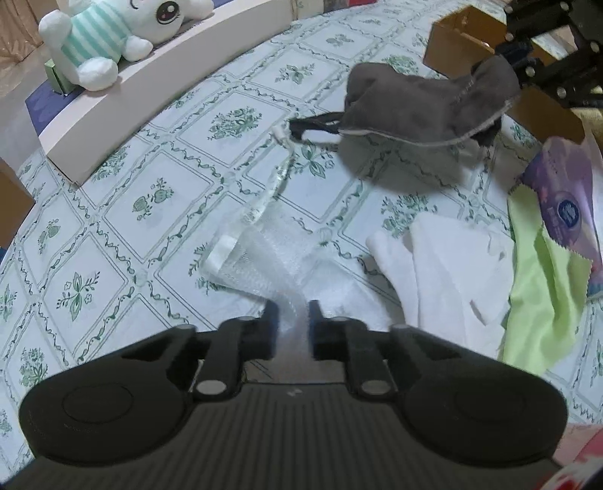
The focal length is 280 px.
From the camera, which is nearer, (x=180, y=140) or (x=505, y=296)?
(x=505, y=296)

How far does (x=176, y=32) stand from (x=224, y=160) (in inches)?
6.91

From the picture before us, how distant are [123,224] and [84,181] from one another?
0.09 metres

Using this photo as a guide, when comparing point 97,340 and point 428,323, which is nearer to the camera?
point 428,323

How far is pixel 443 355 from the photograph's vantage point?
7.2 centimetres

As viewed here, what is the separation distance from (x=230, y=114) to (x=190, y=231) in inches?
4.83

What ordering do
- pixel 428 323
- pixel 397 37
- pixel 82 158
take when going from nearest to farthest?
pixel 428 323, pixel 82 158, pixel 397 37

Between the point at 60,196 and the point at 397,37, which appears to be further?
the point at 397,37

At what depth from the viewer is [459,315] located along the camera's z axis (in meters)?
0.15

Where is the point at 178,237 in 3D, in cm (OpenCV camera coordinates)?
(-8.3, -0.1, 19.0)

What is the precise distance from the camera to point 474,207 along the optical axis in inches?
7.58

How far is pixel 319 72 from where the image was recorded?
0.27 m

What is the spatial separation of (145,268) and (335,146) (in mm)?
174

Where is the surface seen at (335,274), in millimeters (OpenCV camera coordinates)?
(26, 23, 175)

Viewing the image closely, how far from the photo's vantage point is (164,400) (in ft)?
0.17

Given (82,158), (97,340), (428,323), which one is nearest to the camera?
(428,323)

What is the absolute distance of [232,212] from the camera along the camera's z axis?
0.644 feet

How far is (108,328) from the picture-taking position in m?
0.16

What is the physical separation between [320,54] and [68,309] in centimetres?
36.6

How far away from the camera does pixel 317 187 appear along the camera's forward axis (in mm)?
203

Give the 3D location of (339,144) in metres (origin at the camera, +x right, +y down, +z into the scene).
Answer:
(0.038, -0.077, 0.220)

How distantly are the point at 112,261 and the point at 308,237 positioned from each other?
0.494 feet

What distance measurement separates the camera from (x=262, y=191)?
20.3cm
